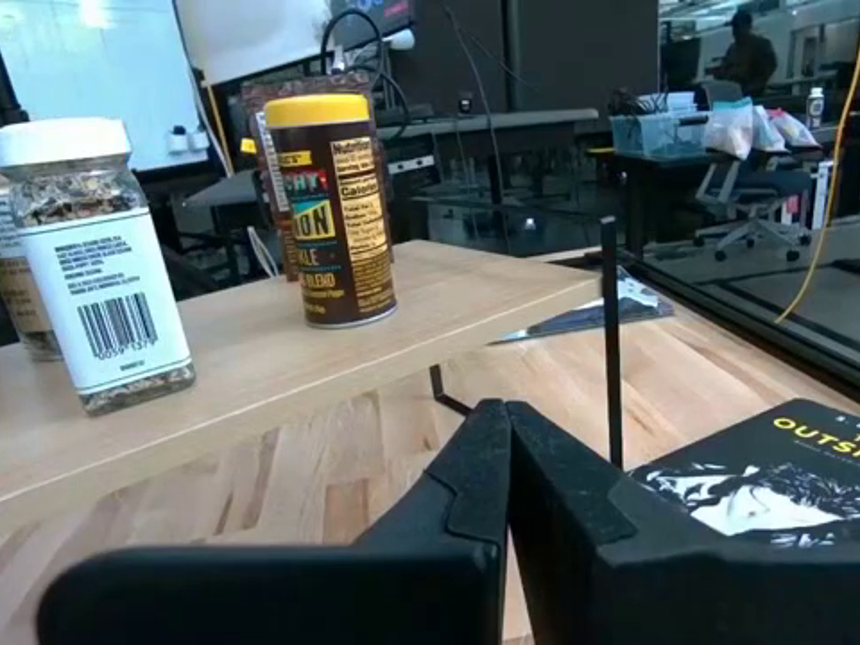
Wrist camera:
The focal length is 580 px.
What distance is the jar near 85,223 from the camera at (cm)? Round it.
Roughly 22 centimeters from the viewpoint.

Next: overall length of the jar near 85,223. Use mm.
It's about 111 millimeters long.

